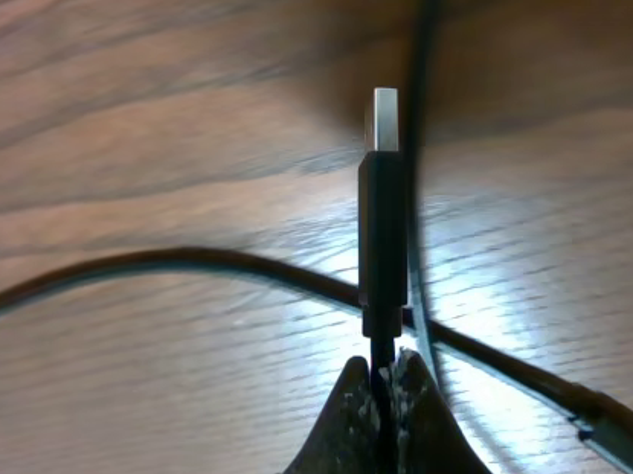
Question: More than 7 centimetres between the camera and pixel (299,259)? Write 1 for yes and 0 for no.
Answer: 1

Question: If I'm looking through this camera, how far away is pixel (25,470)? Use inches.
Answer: 8 inches.

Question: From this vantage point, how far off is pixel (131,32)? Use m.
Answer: It's about 0.13 metres away.

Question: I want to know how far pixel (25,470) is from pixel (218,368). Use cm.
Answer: It's about 10 centimetres.

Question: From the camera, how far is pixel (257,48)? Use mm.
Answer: Around 123 millimetres.

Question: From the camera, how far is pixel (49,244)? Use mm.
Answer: 161 millimetres, roughly.

